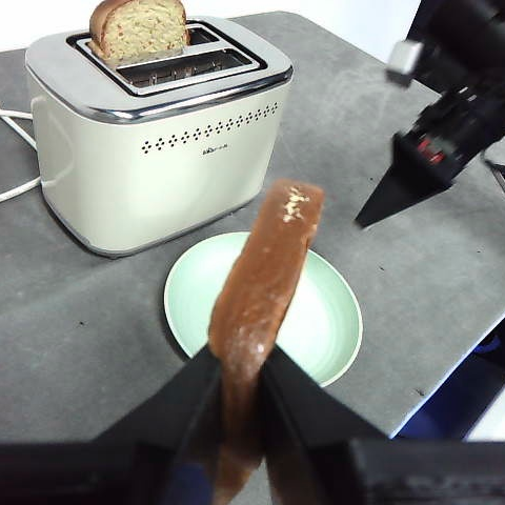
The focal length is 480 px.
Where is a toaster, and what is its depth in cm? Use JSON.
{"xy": [156, 144], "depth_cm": 41.1}
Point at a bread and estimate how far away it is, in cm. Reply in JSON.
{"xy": [128, 28], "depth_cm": 44.1}
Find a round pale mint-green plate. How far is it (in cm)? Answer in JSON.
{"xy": [322, 328], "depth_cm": 48.2}
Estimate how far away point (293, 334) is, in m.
0.473
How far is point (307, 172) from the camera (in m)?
0.690
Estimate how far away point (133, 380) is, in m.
0.418
